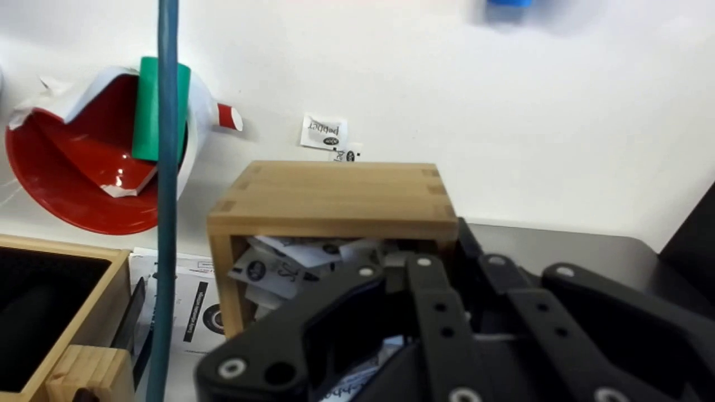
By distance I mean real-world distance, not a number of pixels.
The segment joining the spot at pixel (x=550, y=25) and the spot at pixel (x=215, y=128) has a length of 26.6 cm.
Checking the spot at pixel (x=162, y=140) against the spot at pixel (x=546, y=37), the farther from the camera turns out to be the spot at pixel (x=546, y=37).
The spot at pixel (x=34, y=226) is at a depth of 36.5 cm.
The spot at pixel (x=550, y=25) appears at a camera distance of 30.2 cm.
